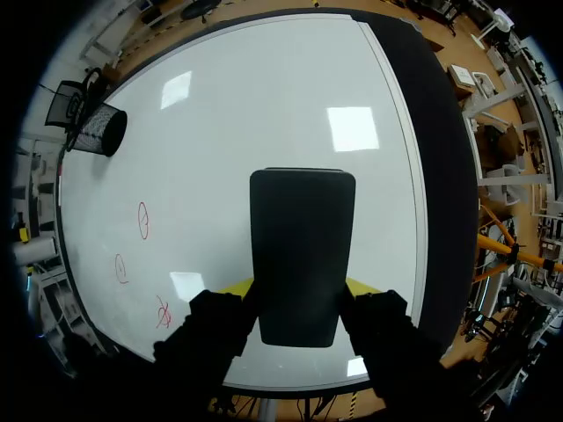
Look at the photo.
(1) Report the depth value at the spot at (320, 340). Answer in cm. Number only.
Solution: 10.1
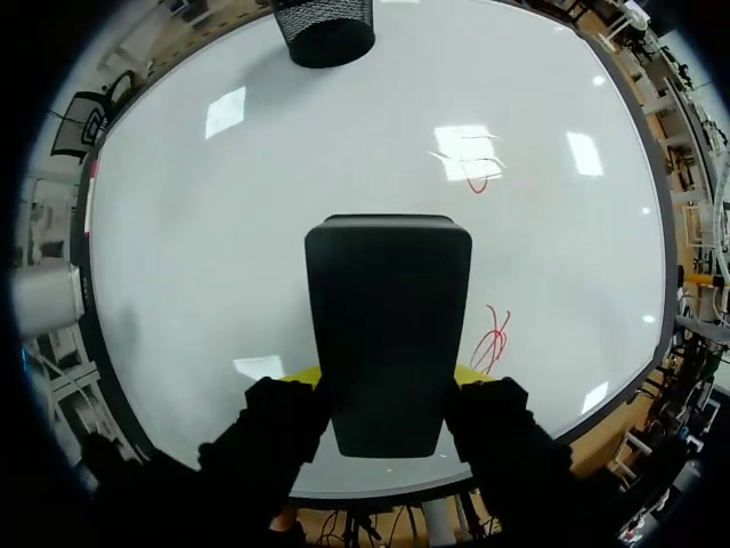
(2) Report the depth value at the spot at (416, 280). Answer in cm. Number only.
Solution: 7.1
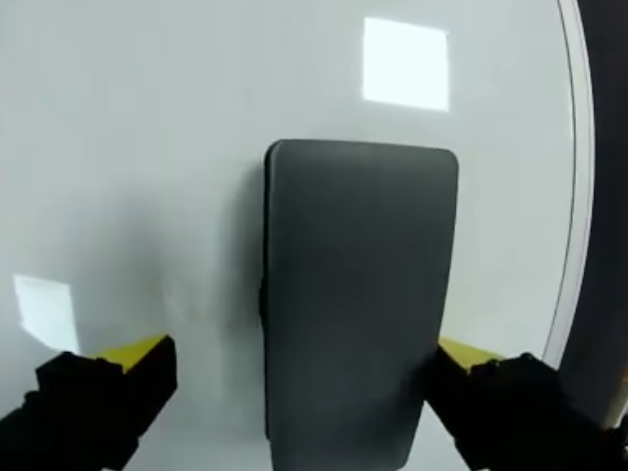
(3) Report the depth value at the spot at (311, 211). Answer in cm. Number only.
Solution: 7.7
